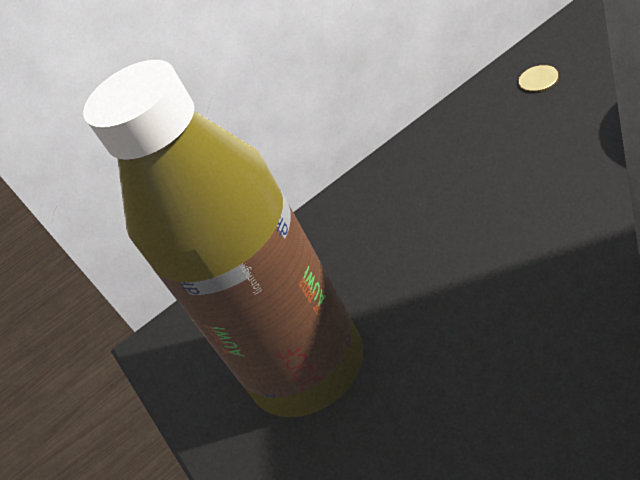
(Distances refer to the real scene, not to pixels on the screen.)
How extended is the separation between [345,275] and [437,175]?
0.067m

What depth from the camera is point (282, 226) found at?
0.277 metres

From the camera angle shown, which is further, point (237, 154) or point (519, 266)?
point (519, 266)

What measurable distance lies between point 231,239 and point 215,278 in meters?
0.016

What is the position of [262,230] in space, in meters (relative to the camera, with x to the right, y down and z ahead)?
(-0.018, -0.003, 0.268)

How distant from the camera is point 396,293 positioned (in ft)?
1.153

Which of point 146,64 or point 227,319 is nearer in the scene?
point 146,64

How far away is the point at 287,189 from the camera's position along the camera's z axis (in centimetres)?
81.4

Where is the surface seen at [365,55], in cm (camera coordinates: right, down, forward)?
(4.3, -17.4, 78.8)

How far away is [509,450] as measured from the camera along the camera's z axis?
286mm

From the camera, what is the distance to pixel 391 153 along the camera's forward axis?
0.413 m

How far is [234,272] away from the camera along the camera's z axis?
26.9 cm

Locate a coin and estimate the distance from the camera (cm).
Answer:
(538,79), 40.8 cm

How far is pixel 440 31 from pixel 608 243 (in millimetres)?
535

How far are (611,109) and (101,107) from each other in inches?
9.37

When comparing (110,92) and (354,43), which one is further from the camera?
(354,43)

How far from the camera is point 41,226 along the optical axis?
7.043 feet

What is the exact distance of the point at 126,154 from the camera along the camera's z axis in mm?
246
